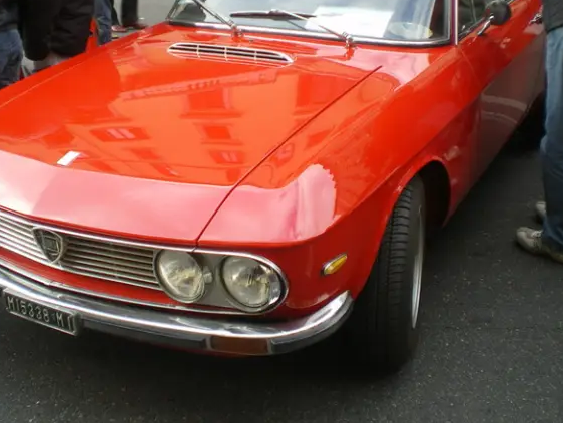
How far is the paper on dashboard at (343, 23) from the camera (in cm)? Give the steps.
Endpoints: (308, 19), (386, 28)
Physical size ≈ 34.9 cm
Apparent size = sqrt((386 - 308)^2 + (28 - 19)^2) = 79 px
Focal length ≈ 780 px
Depth = focal length * physical size / apparent size = 780 * 34.9 / 79 = 344.6 cm
